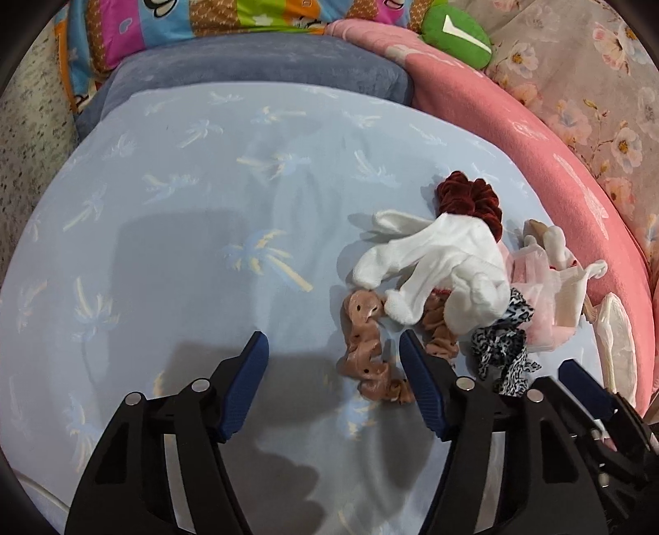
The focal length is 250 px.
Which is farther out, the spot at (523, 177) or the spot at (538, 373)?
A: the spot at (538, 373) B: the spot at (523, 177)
B: the spot at (523, 177)

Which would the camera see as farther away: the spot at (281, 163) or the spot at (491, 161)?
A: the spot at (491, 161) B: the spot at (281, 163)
A: the spot at (491, 161)

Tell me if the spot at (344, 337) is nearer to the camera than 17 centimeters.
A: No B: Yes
B: Yes

